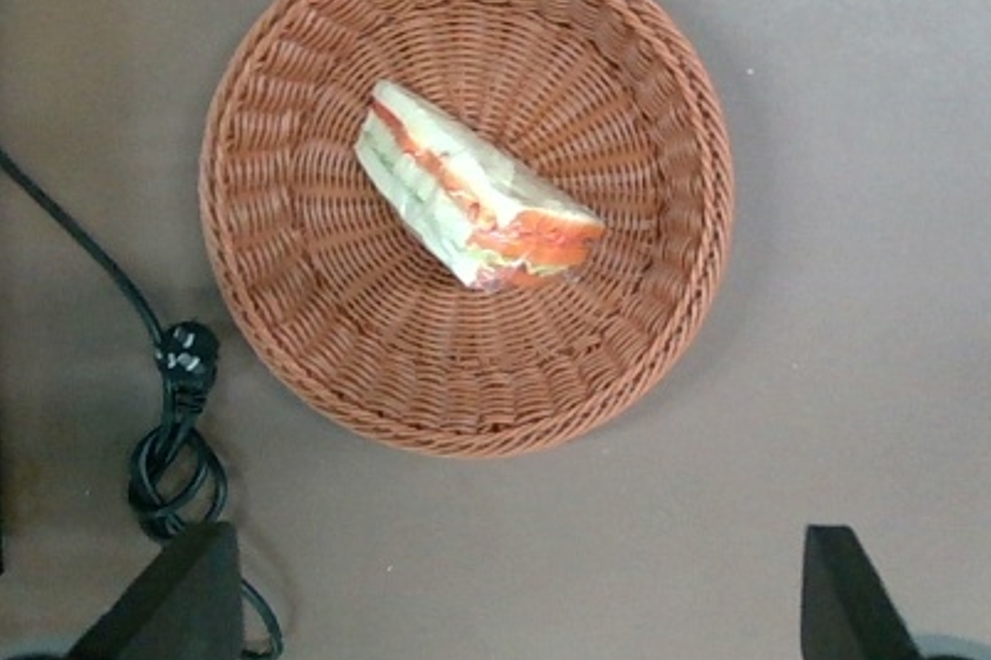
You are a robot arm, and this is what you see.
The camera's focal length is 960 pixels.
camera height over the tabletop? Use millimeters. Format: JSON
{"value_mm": 574}
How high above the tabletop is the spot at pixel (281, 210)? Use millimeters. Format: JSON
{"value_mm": 21}
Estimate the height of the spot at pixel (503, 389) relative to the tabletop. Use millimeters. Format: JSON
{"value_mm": 25}
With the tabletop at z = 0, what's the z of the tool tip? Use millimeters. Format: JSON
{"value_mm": 420}
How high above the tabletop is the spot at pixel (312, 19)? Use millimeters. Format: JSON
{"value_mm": 44}
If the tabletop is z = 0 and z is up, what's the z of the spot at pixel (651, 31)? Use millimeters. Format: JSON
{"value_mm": 59}
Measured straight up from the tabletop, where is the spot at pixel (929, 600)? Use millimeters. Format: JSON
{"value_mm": 0}
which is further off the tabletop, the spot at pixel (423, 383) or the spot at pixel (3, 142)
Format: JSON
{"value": "spot at pixel (423, 383)"}
